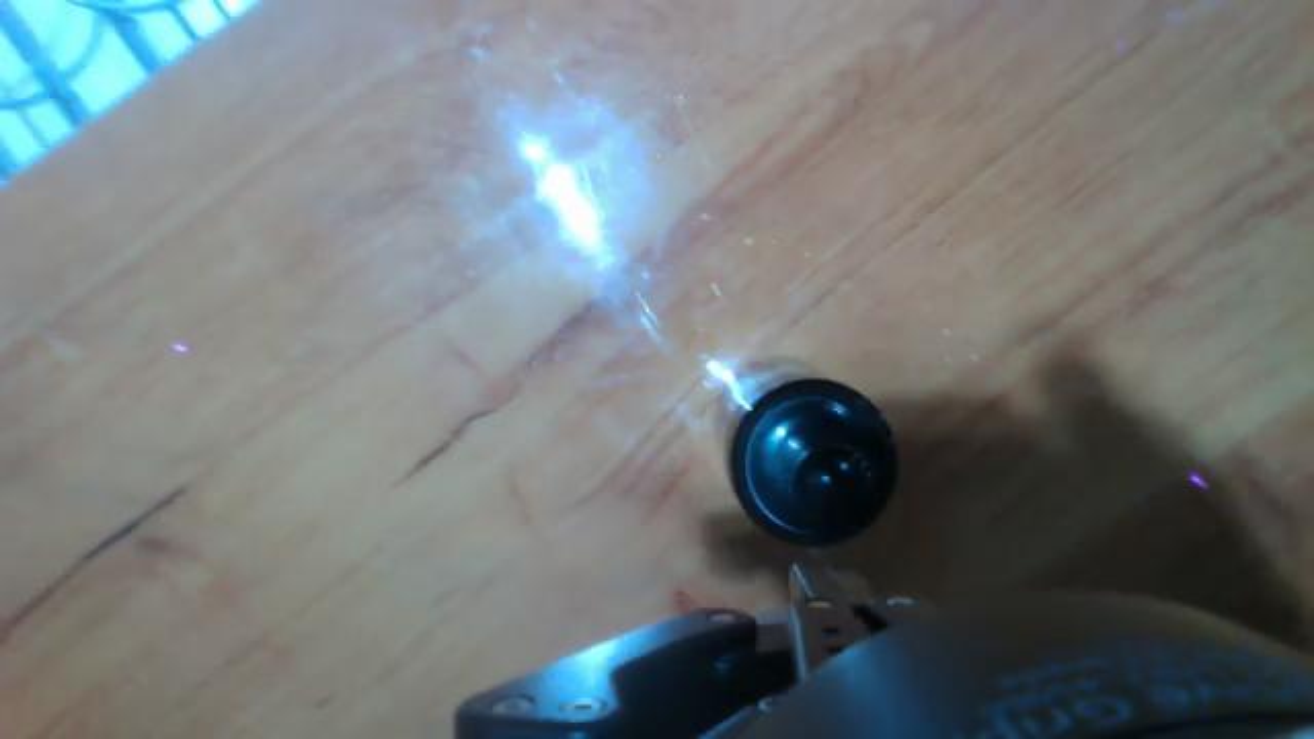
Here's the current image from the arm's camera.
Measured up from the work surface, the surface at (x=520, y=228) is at 0.000 metres.
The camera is 0.459 metres above the work surface.
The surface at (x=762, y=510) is 0.115 metres above the work surface.
